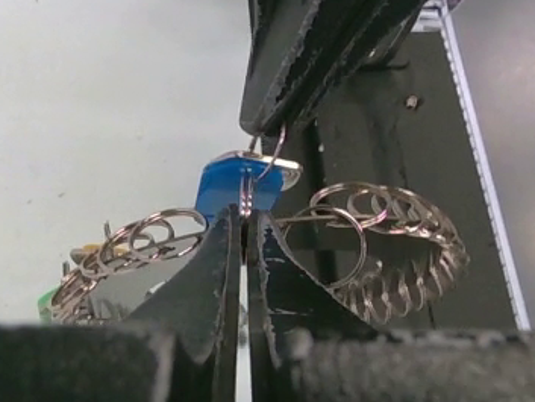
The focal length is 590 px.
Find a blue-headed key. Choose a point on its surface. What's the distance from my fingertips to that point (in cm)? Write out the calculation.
Where the fingertips would meet: pixel (243, 224), depth ≈ 14.9 cm
Blue-headed key: pixel (220, 185), depth ≈ 17.0 cm
Forward = object depth - fingertip depth = 17.0 - 14.9 = 2.1 cm
Right of the fingertips ≈ -0.7 cm
Down from the fingertips ≈ -0.8 cm
Total distance = √(forward² + right² + down²) = √(2.1² + (-0.7)² + (-0.8)²) = 2.4 cm
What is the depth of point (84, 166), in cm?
40.0
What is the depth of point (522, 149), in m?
0.449
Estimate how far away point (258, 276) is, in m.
0.100
